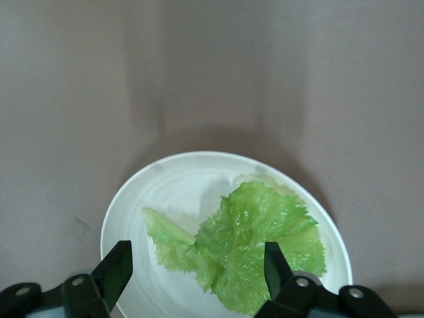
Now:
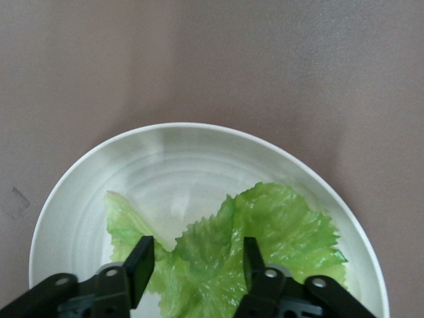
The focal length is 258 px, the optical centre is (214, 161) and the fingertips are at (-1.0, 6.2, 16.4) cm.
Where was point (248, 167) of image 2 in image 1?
[233, 171]
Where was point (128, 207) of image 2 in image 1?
[158, 215]
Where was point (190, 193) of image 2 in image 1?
[198, 197]
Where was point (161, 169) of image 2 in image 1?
[175, 185]
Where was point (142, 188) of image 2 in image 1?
[164, 200]
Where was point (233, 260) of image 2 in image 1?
[239, 238]
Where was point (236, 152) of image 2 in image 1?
[223, 163]
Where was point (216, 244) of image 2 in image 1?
[222, 231]
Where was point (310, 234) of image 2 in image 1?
[286, 211]
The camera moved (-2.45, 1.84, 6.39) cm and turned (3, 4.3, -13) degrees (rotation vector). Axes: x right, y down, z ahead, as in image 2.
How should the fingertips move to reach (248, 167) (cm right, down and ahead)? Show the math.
Match in image 1: (233, 171)
Lens distortion: small
With the camera's turn undone = (233, 171) rotated by (-3, -4.3, 13) degrees = (210, 186)
Disparity in x = 210 - 248 = -38 px
Pixels from centre = 210 - 214 = -4 px
Depth = (focal length · move right - pixels from centre · move ahead) / disparity = (258 · (-2.45) - (-4) · 6.39) / (-38) = (-632.1 - (-25.56)) / (-38) = -606.54 / (-38) = 16.0 cm
Right of the camera = (x - centre x) · depth / focal length = (248 - 214) · 16.0 / 258 = 2.1 cm
Down from the camera = (y - centre y) · depth / focal length = (167 - 161) · 16.0 / 258 = 0.4 cm
Offset = (right, down, depth) - fingertips = (2.1, 0.4, 16.0) - (-1.0, 6.2, 16.4) = (3.1, -5.8, -0.4) cm
Between the fingers? no
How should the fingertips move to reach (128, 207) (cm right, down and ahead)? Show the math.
Match in image 1: (158, 215)
Lens distortion: small
With the camera's turn undone = (158, 215) rotated by (-3, -4.3, 13) degrees = (124, 214)
Disparity in y = 214 - 207 = 7 px, too small to triangulate
Depth ≈ 17.9 cm
Right of the camera = (x - centre x) · depth / focal length = (128 - 214) · 17.9 / 258 = -6.0 cm
Down from the camera = (y - centre y) · depth / focal length = (207 - 161) · 17.9 / 258 = 3.2 cm
Offset = (right, down, depth) - fingertips = (-6.0, 3.2, 17.9) - (-1.0, 6.2, 16.4) = (-5.0, -3.0, 1.5) cm
Between the fingers? no
